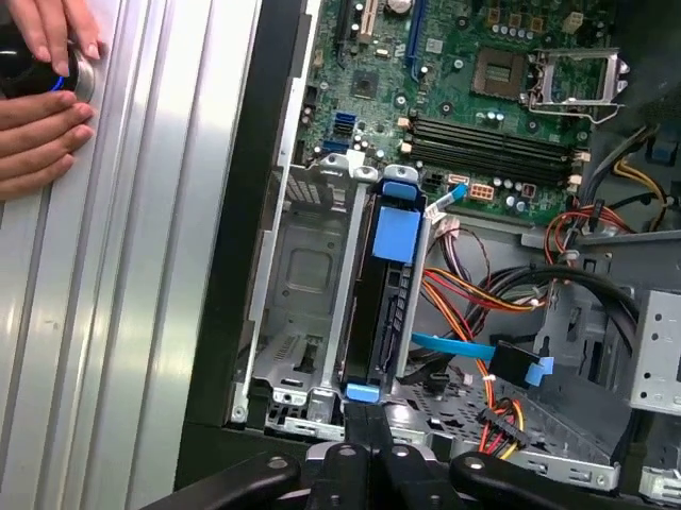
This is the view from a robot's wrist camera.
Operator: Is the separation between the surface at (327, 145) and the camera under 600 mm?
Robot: Yes.
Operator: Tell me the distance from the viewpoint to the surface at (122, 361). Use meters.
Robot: Approx. 0.375 m.
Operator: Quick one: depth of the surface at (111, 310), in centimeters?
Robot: Approx. 37.5 cm.
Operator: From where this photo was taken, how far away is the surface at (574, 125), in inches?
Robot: Approx. 14.0 in.
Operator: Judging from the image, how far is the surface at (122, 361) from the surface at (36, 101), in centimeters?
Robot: Approx. 22.7 cm.
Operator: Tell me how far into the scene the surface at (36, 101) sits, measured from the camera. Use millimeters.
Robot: Approx. 331 mm.
